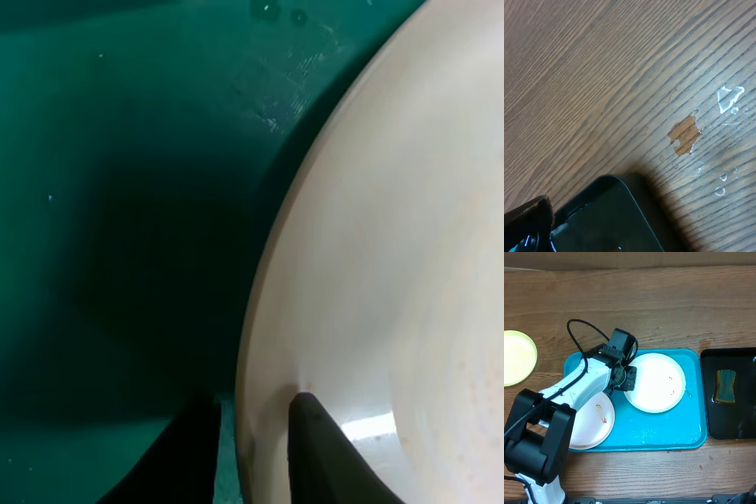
Question for the scene: gripper goes 70 mm ahead in its facing direction — is the black tray at (613,217) still beyond it?
[a] Yes
[b] No
a
how much to nudge the hand left or right for the brown stain at (684,134)
[a] left 23 mm
[b] right 23 mm
b
How far do I shift left or right to line up with the black tray at (613,217)?
[a] right 53 mm
[b] left 53 mm
b
